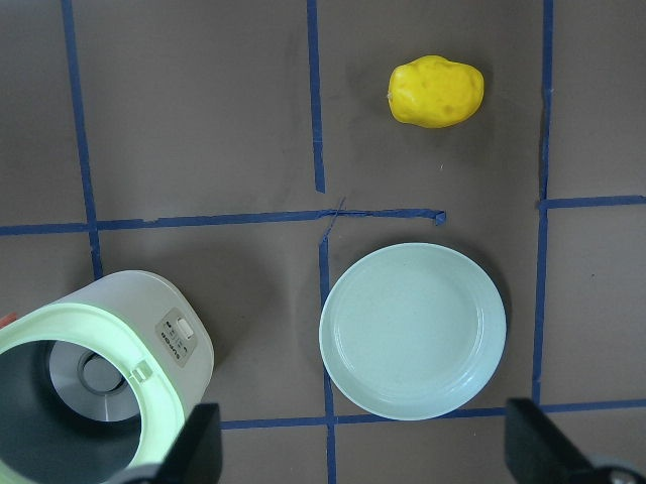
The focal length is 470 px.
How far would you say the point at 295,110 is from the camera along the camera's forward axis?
480mm

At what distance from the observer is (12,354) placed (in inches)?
15.62

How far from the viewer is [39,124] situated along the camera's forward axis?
18.80 inches

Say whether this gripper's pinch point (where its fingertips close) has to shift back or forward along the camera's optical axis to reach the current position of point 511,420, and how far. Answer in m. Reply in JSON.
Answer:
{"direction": "back", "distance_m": 0.018}

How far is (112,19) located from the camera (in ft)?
1.513

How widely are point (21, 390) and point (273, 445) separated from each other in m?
0.267

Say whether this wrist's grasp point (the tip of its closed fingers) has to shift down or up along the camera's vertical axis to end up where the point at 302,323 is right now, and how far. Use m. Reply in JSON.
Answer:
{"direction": "down", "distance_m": 0.034}

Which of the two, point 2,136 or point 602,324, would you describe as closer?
point 2,136

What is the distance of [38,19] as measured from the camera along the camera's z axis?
45.9cm

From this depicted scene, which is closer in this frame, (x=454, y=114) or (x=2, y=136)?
(x=454, y=114)

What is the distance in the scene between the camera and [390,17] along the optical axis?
46.6 centimetres

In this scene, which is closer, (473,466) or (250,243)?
(250,243)

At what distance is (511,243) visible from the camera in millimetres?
508

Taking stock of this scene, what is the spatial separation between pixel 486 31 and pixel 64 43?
0.423 metres

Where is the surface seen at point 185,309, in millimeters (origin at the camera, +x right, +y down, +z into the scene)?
(-146, 71, 472)

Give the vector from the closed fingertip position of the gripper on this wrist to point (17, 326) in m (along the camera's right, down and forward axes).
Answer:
(-0.244, 0.006, 0.188)

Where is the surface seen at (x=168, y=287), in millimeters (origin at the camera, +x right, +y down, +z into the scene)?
(-162, 50, 471)

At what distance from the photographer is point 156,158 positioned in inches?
19.15

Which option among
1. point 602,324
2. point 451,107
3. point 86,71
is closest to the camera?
point 451,107

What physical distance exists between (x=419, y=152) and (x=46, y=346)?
42.1 cm

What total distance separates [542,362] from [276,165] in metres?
0.373

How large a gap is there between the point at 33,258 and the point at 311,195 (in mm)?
308

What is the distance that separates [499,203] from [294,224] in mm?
221

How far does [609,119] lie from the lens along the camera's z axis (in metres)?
0.486

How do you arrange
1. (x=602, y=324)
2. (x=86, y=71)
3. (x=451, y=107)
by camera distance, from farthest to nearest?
(x=602, y=324), (x=86, y=71), (x=451, y=107)

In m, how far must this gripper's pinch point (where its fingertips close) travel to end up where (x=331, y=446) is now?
0.427

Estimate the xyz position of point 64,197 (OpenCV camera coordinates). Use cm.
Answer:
(-28.0, -4.4, 49.2)
